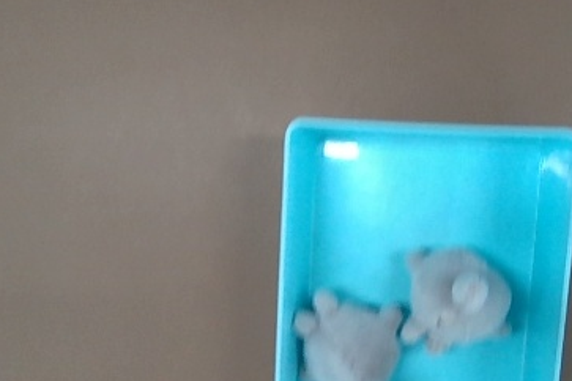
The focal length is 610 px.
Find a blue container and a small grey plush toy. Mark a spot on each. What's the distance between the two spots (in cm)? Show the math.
Blue container: at (377, 191), depth ~ 61.0 cm
Small grey plush toy: at (350, 340), depth ~ 56.2 cm
Difference across the image ~ 14.4 cm
Depth difference = 61.0 - 56.2 = 4.8 cm
Straight-line distance = sqrt(difference across the image**2 + depth difference**2) = sqrt(14.4**2 + 4.8**2) = 15.2 cm
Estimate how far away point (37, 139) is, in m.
0.644
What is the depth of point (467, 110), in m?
0.590
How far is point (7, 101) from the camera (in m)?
0.643
